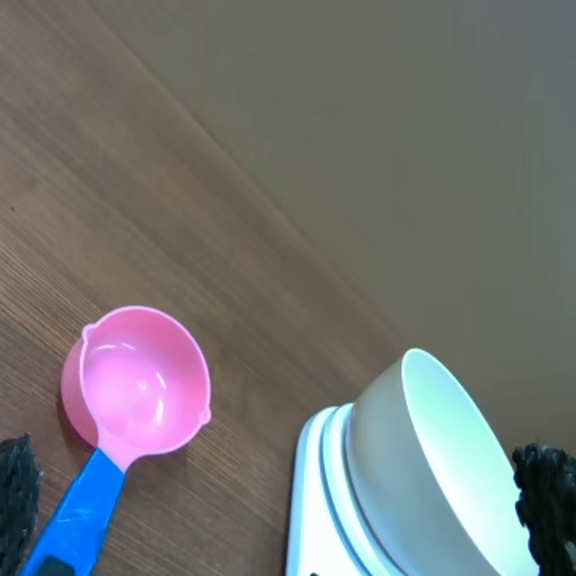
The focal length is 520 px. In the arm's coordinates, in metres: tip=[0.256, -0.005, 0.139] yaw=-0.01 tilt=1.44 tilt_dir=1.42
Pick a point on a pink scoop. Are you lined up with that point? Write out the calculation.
Pink scoop: at (136, 375)
Spot straight below the gripper: below the picture
Offset right in the picture ≈ 0.035 m
Offset up in the picture ≈ 0.140 m
Picture right, in the arm's axes = (cos(yaw), sin(yaw)) = (cos(-0.01), sin(-0.01)) = (1.000, -0.010)
Picture up, in the arm's axes = (-sin(yaw), cos(yaw)) = (0.010, 1.000)
Move = offset right · picture right + offset up · picture up = 0.035 · (1.000, -0.010) + 0.140 · (0.010, 1.000) = (0.036, 0.140) m
Goal = tip + move = (0.256, -0.005) + (0.036, 0.140) = (0.292, 0.135) m
Distance to move = √(0.036² + 0.140²) = 0.145 m
Lined up (within 0.02 m)? 0.145 ≥ 0.02, so no
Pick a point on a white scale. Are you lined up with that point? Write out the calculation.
White scale: at (336, 549)
Spot straight below the gripper: below the picture
Offset right in the picture ≈ 0.189 m
Offset up in the picture ≈ 0.099 m
Picture right, in the arm's axes = (cos(yaw), sin(yaw)) = (cos(-0.01), sin(-0.01)) = (1.000, -0.010)
Picture up, in the arm's axes = (-sin(yaw), cos(yaw)) = (0.010, 1.000)
Move = offset right · picture right + offset up · picture up = 0.189 · (1.000, -0.010) + 0.099 · (0.010, 1.000) = (0.190, 0.097) m
Goal = tip + move = (0.256, -0.005) + (0.190, 0.097) = (0.446, 0.092) m
Distance to move = √(0.190² + 0.097²) = 0.213 m
Lined up (within 0.02 m)? 0.213 ≥ 0.02, so no
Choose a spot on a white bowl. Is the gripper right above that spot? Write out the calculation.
White bowl: at (436, 488)
Spot straight below the gripper: below the picture
Offset right in the picture ≈ 0.180 m
Offset up in the picture ≈ 0.103 m
Picture right, in the arm's axes = (cos(yaw), sin(yaw)) = (cos(-0.01), sin(-0.01)) = (1.000, -0.010)
Picture up, in the arm's axes = (-sin(yaw), cos(yaw)) = (0.010, 1.000)
Move = offset right · picture right + offset up · picture up = 0.180 · (1.000, -0.010) + 0.103 · (0.010, 1.000) = (0.181, 0.101) m
Goal = tip + move = (0.256, -0.005) + (0.181, 0.101) = (0.437, 0.096) m
Distance to move = √(0.181² + 0.101²) = 0.207 m
Lined up (within 0.02 m)? 0.207 ≥ 0.02, so no
